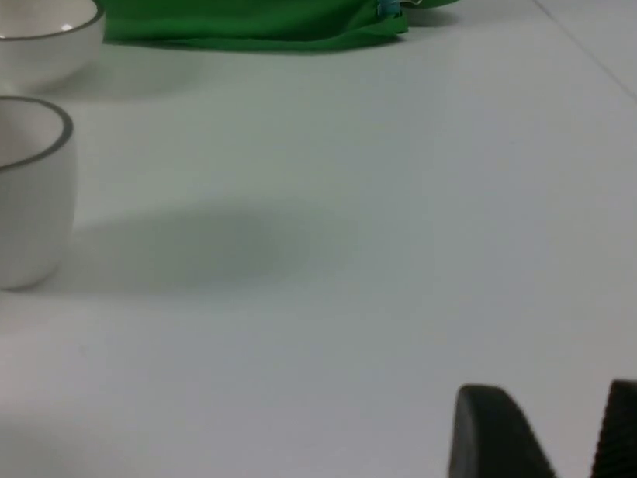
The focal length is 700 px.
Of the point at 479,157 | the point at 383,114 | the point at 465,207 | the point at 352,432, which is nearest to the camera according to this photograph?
the point at 352,432

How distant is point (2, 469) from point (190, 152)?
258 millimetres

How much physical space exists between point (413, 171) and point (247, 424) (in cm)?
23.5

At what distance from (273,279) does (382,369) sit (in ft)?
0.27

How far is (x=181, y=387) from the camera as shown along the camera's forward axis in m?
0.31

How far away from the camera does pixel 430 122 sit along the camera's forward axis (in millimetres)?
530

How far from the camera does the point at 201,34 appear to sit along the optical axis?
24.78 inches

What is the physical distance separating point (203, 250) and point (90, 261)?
61 millimetres

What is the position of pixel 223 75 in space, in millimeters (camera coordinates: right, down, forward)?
(-78, -135, 583)

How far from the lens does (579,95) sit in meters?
0.58

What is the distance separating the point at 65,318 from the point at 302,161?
7.77 inches

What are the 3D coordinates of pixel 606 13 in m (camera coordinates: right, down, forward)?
(0.301, -0.236, 0.752)

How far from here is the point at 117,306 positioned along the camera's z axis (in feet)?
1.15

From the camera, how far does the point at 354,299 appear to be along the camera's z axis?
364mm

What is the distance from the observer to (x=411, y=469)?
0.28 m

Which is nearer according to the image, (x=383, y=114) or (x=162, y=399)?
(x=162, y=399)

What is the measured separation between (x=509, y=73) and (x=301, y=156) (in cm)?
23.4

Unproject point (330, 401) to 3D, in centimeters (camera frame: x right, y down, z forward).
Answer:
(0.5, 7.1, 30.8)

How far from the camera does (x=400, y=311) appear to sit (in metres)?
0.36

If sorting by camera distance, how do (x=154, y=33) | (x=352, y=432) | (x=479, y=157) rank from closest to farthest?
(x=352, y=432) → (x=479, y=157) → (x=154, y=33)

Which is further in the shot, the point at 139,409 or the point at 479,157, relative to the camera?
the point at 479,157

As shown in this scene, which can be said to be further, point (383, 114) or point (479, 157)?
point (383, 114)

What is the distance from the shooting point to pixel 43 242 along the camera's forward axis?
1.122 ft
